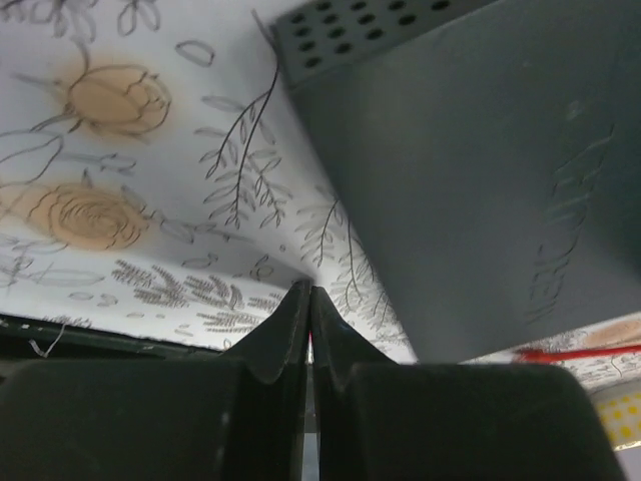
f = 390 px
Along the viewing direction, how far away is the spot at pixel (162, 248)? 12.0 centimetres.
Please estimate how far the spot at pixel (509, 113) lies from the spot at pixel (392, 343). Roughly 15.5 centimetres.
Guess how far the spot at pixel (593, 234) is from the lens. Roughly 11.5 centimetres.
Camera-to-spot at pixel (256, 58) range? The spot at pixel (256, 58) sits about 7.8 centimetres away.
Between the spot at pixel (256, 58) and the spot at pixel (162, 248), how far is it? approx 6.6 centimetres
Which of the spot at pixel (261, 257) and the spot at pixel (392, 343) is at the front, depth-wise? The spot at pixel (261, 257), by the look of it.
